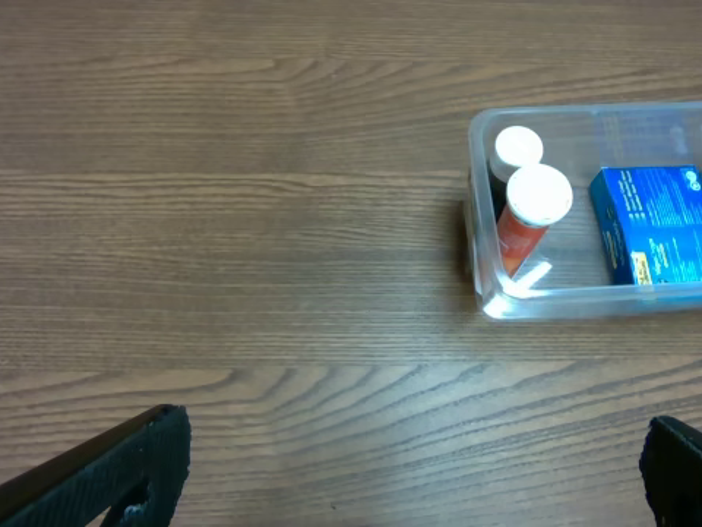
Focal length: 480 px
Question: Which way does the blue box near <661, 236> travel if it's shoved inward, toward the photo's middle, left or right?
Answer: Left.

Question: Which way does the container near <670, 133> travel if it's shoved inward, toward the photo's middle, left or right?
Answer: Left.

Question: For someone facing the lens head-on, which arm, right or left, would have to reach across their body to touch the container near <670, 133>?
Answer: Right.

